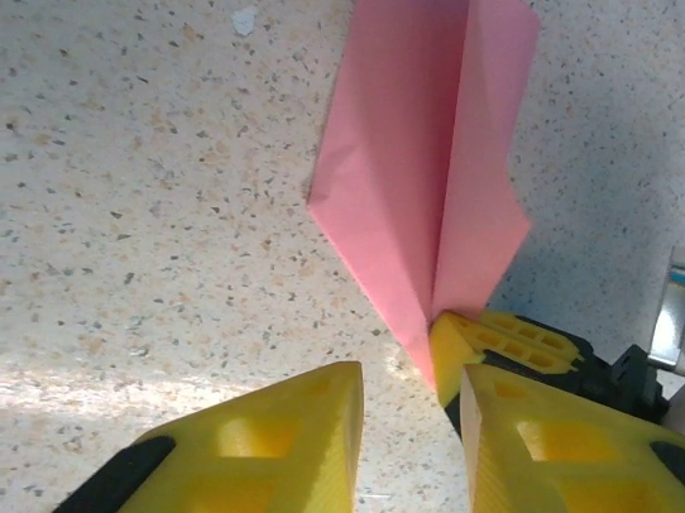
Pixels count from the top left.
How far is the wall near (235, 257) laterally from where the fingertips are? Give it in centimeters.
I can't see the wall here.
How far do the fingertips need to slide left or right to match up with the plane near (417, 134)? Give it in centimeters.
Right by 0.2 cm.
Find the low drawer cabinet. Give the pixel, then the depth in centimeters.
I can't find the low drawer cabinet in this picture.
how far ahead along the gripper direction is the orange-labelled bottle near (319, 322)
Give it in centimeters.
I'd need a view that shows the orange-labelled bottle, and this one doesn't.
